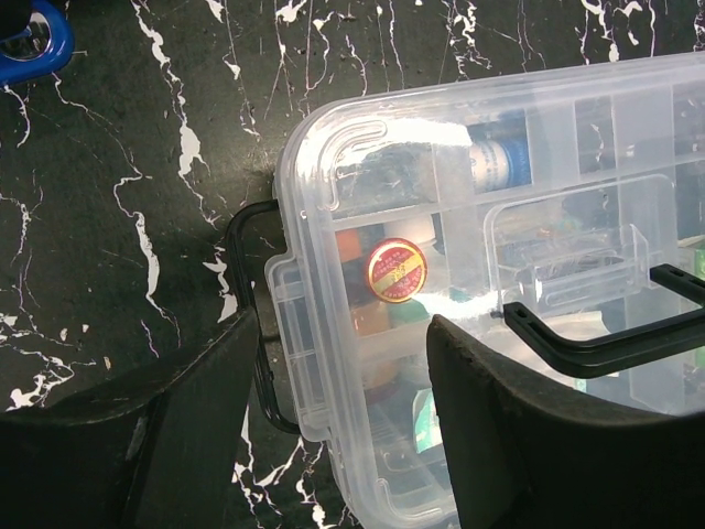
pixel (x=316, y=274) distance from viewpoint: 5.6 inches.
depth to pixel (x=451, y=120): 5.6 inches.
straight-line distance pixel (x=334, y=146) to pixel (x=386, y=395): 3.4 inches.
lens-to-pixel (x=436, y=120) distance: 5.6 inches.
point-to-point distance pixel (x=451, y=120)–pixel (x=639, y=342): 3.7 inches.
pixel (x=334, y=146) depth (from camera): 5.3 inches.
